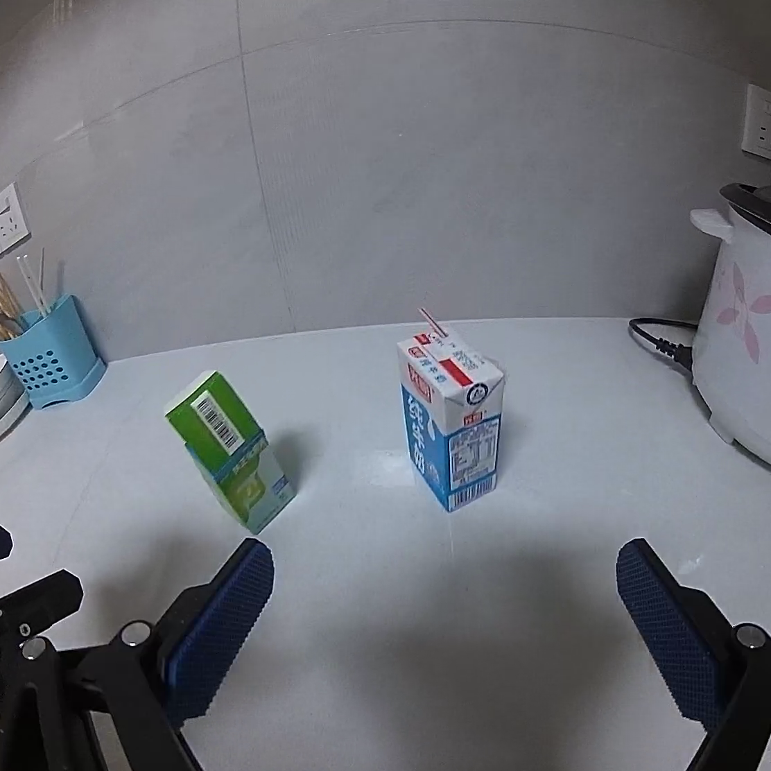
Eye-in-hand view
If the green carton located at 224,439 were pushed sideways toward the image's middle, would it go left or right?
right
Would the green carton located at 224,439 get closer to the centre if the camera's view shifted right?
no
